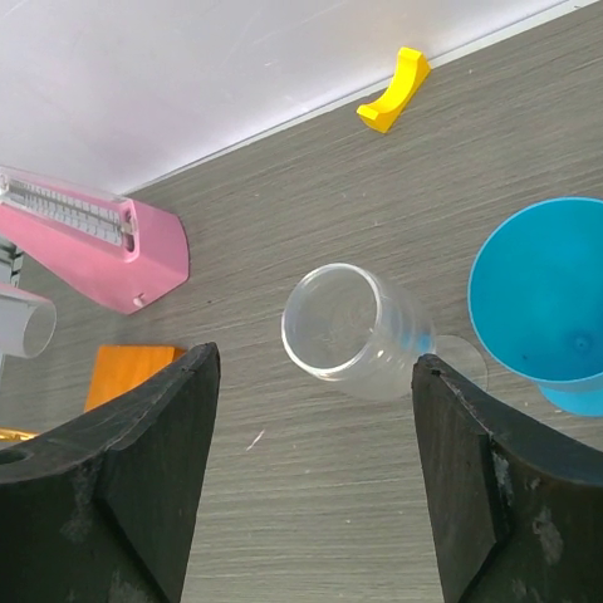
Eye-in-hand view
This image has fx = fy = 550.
Operator: Discarding the one that sits lower in the picture, which of the blue cup or the small yellow curved block at pixel column 381, row 112 is kept?
Robot: The small yellow curved block.
Operator: If this photo were rotated 90 degrees clockwise, would the blue cup be above or below the small yellow curved block at pixel column 381, row 112?
Robot: Below.
Operator: By the rule that equal-sized things look smaller with distance, which of two equal-sized objects at these positions would seem largest, the blue cup or the small yellow curved block at pixel column 381, row 112?
Robot: The blue cup.
Operator: Assuming the blue cup and the small yellow curved block at pixel column 381, row 112 were identical in real size, which would cover fewer pixels, the small yellow curved block at pixel column 381, row 112 or the blue cup?
Robot: The small yellow curved block.
Operator: Is the statement 'the small yellow curved block at pixel column 381, row 112 is to the right of the gripper, as the camera sees it' true or false?
Robot: True.
Operator: Which half of a mirrored copy of this photo contains the blue cup, right or left?
Robot: Left.
